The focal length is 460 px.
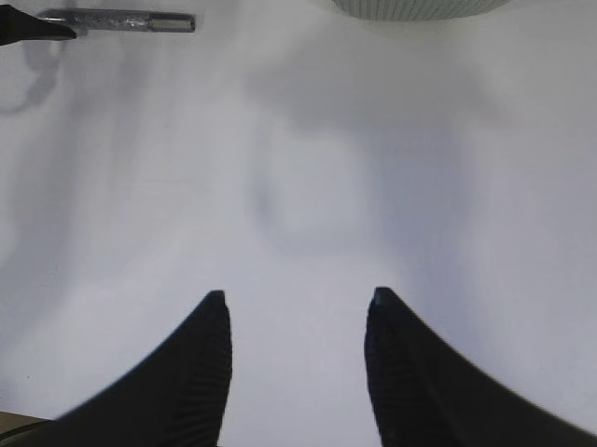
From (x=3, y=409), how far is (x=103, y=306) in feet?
0.421

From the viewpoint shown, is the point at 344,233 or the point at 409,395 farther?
the point at 344,233

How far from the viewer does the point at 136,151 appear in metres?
0.367

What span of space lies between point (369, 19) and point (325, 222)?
0.505 ft

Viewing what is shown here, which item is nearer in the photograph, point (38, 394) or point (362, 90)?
point (362, 90)

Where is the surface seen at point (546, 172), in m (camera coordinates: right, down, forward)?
(0.179, -0.024, 0.335)

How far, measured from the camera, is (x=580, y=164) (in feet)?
1.091

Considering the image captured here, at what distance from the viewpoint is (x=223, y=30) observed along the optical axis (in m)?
0.356

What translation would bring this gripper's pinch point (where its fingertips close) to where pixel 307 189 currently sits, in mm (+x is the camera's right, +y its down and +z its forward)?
(7, -38, 233)

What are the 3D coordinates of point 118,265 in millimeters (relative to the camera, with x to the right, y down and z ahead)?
(-147, 49, 372)

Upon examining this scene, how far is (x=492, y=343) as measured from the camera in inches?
13.53

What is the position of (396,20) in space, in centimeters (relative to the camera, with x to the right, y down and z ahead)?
(7.1, -13.6, 33.9)

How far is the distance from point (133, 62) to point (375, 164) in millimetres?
206

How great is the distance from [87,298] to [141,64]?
194mm

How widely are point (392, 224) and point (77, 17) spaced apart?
29.2 cm

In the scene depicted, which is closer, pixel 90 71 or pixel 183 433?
pixel 183 433

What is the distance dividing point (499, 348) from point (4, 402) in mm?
406

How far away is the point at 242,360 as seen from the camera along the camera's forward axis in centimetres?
36.5

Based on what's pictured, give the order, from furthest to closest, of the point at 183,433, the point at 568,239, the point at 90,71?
the point at 90,71
the point at 568,239
the point at 183,433

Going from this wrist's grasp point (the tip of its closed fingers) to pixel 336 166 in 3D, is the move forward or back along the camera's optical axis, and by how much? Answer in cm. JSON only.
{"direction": "forward", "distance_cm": 22.9}

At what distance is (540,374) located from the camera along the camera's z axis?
0.341 m

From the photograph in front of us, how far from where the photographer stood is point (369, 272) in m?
0.351

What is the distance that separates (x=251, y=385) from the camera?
365 mm

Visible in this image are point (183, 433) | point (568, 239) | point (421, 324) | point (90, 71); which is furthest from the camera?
point (90, 71)

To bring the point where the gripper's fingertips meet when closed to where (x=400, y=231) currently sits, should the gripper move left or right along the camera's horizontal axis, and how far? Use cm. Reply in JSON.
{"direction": "right", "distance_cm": 7.7}

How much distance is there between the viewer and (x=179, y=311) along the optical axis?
0.368m

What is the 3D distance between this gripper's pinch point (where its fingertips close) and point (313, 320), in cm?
24.5
